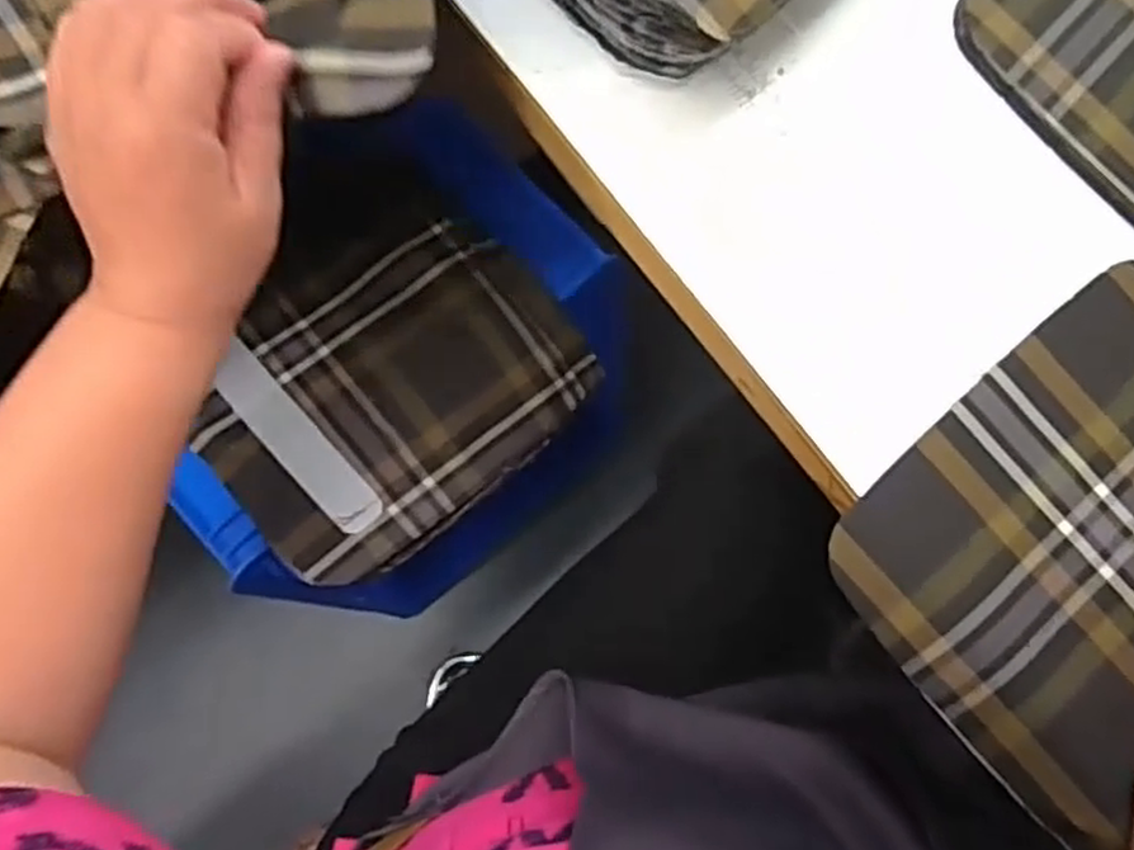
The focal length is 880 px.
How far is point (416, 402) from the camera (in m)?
0.587
